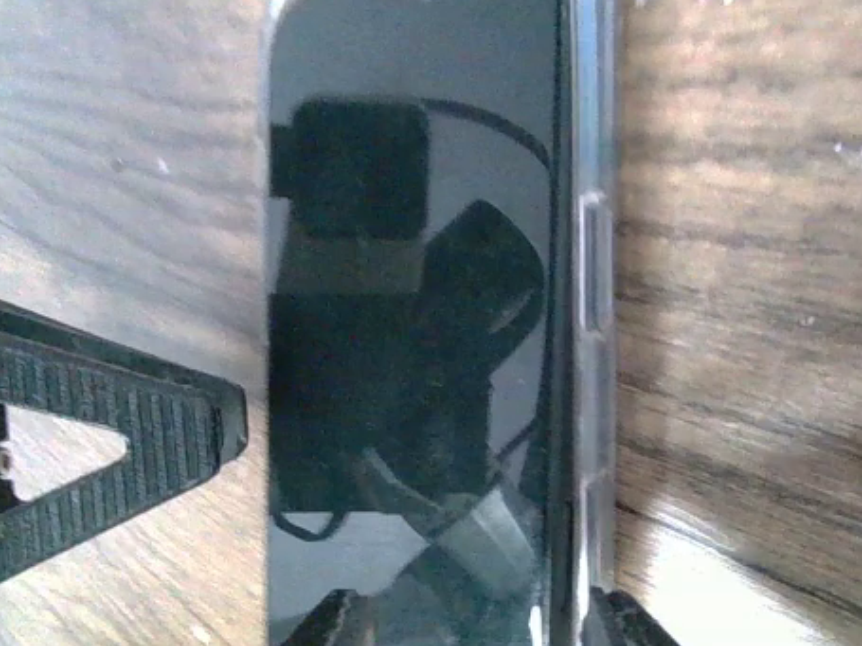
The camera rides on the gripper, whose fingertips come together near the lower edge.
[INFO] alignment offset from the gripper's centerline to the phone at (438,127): left: 7 millimetres, up: 56 millimetres
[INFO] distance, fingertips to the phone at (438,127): 77 millimetres
